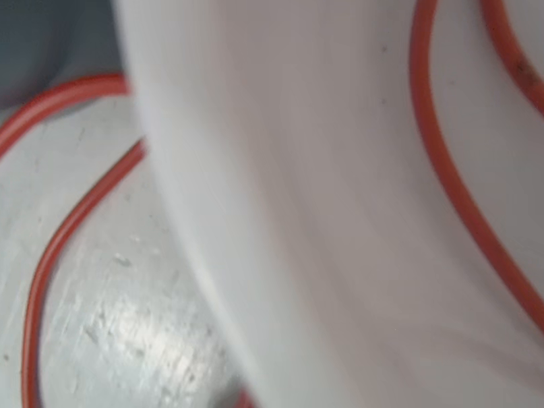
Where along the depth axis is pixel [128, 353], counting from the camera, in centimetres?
Roughly 9.7 cm from the viewpoint.
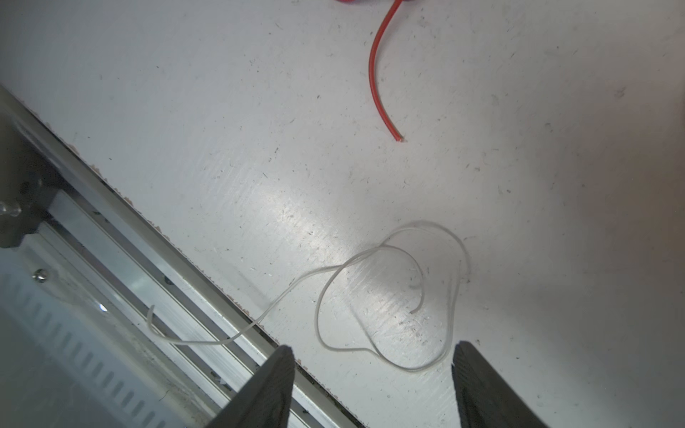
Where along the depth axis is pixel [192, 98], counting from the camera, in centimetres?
Roughly 17.0 cm from the viewpoint.
